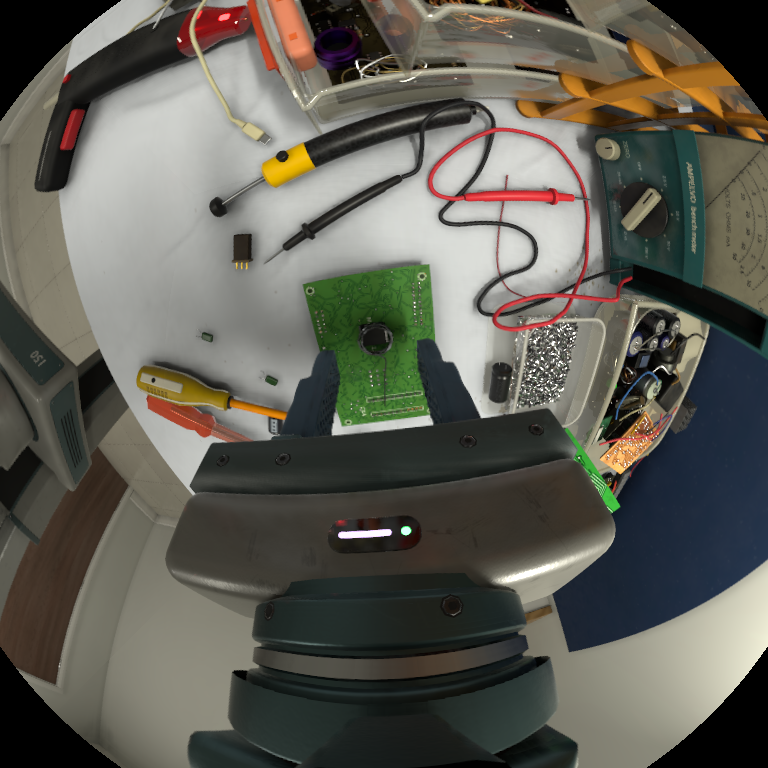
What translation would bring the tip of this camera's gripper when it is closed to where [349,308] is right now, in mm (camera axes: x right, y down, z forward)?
(-19, -36, 19)

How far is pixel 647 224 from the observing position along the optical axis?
10.8 cm

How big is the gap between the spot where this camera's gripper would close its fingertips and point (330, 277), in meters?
0.070

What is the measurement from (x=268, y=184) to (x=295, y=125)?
0.149 feet

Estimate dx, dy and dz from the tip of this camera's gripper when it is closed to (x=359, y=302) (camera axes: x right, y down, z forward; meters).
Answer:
(-0.012, -0.040, 0.017)

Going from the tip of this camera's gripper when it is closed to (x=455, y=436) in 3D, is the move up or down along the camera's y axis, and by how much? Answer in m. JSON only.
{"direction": "down", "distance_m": 0.029}

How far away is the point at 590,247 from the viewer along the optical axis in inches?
6.54

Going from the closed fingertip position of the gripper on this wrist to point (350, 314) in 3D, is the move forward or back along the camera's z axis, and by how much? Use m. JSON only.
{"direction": "forward", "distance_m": 0.021}

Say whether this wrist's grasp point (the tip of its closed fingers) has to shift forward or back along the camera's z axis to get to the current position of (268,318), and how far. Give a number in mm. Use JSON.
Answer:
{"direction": "forward", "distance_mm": 32}

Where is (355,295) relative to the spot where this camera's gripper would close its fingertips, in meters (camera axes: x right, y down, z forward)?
(-0.015, -0.044, 0.014)

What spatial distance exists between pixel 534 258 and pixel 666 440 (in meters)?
0.407

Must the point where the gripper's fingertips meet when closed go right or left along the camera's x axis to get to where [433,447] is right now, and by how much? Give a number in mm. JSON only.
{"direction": "right", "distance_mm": 17}

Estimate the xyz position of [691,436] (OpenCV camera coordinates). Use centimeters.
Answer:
(45.4, 7.8, 22.7)

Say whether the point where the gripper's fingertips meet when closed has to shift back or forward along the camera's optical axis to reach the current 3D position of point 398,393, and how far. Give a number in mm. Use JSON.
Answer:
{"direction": "forward", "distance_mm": 59}

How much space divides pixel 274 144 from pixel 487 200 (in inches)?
5.72

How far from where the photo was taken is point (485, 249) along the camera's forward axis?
17.3cm

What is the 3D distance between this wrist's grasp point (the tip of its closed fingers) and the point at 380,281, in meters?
0.053

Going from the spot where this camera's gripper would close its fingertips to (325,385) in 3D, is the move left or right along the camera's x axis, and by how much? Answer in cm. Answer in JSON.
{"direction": "left", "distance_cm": 2.3}

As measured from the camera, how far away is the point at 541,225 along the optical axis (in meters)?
0.161

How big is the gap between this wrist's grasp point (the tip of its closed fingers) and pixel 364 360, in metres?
0.043
